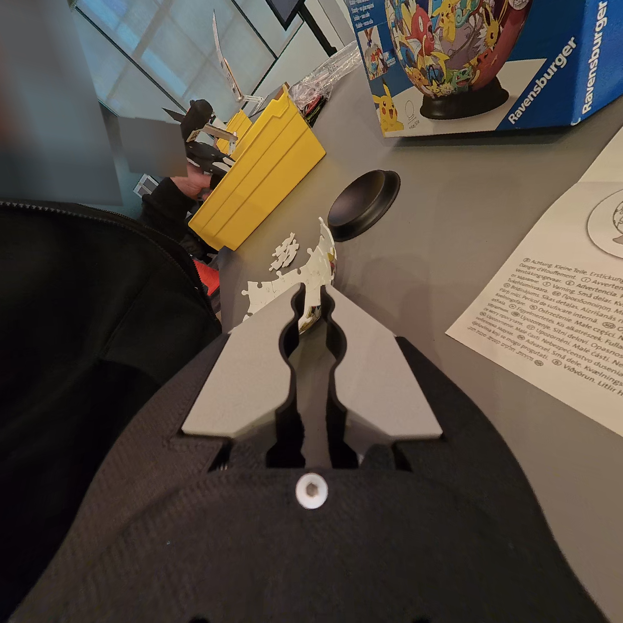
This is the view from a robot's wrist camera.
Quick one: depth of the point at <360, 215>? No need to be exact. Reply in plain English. Seen from the camera, the point at <360, 215> lies at a depth of 25 cm.
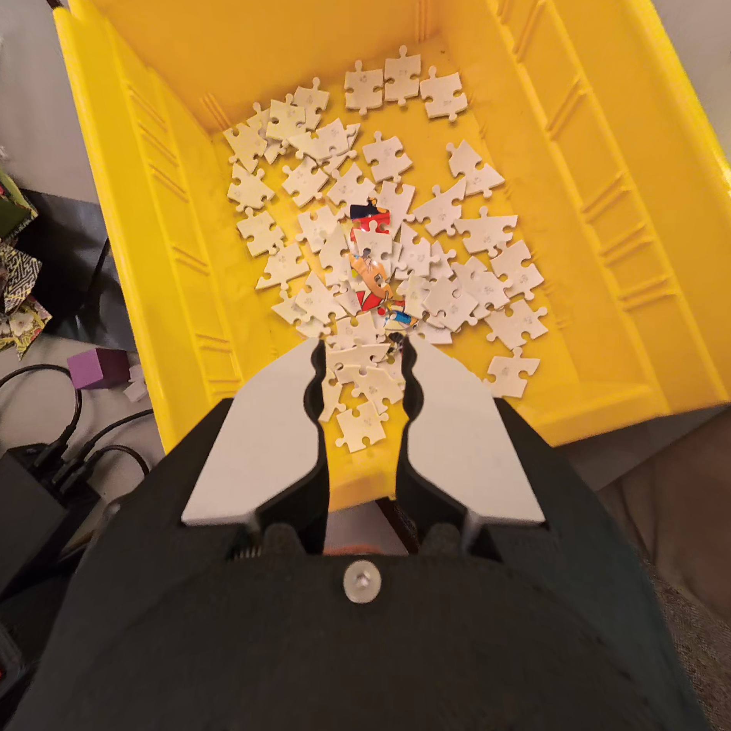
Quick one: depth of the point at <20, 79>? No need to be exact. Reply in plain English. Seen from the camera, the point at <20, 79> lies at a depth of 26 cm.
